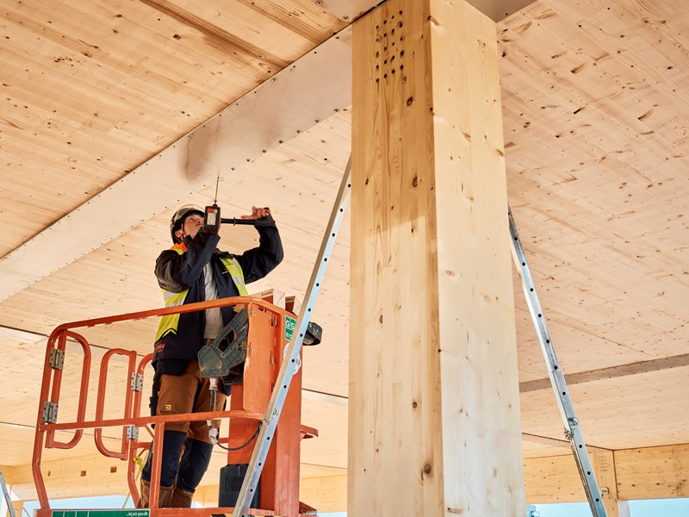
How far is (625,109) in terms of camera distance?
4357mm

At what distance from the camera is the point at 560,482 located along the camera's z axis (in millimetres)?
15013

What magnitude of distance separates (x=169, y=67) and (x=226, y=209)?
1769mm

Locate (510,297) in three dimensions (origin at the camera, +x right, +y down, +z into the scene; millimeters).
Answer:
(593, 140, 2854)

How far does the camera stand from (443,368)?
8.18 ft

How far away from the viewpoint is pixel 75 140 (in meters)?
4.59

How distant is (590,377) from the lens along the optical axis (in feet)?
31.2

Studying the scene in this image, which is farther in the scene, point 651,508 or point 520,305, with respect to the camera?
point 651,508

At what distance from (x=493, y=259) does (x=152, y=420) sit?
174cm

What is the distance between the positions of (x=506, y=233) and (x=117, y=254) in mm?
4075

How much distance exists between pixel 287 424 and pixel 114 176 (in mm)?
2162

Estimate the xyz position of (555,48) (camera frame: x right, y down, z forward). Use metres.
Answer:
(1.02, -1.02, 3.86)

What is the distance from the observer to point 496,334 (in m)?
2.74

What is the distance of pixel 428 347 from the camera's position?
8.37 ft

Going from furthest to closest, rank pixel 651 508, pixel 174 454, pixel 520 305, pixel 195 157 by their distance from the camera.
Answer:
pixel 651 508 > pixel 520 305 > pixel 195 157 > pixel 174 454

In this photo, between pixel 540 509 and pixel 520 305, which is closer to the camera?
pixel 520 305

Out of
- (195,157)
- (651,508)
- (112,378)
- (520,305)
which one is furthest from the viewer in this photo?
(651,508)

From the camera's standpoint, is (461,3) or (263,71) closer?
(461,3)

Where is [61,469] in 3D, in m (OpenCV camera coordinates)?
(-5.90, 4.39, 16.26)

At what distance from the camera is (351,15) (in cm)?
336

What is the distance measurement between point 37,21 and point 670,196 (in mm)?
3975

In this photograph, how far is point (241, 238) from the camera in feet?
19.6

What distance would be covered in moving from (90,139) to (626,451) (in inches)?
491
